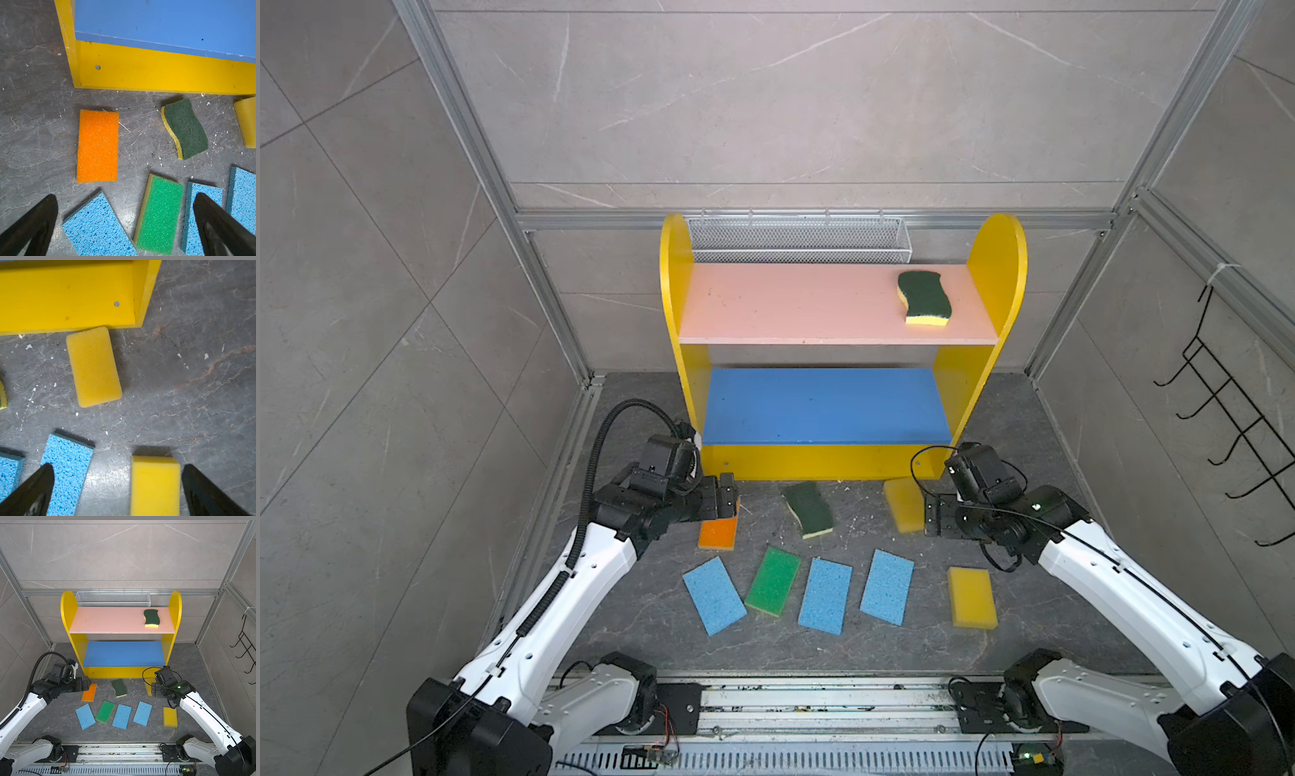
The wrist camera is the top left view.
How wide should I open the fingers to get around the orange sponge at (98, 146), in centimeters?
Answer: Around 6.8 centimeters across.
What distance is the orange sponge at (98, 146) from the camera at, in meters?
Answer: Looks like 0.248 meters.
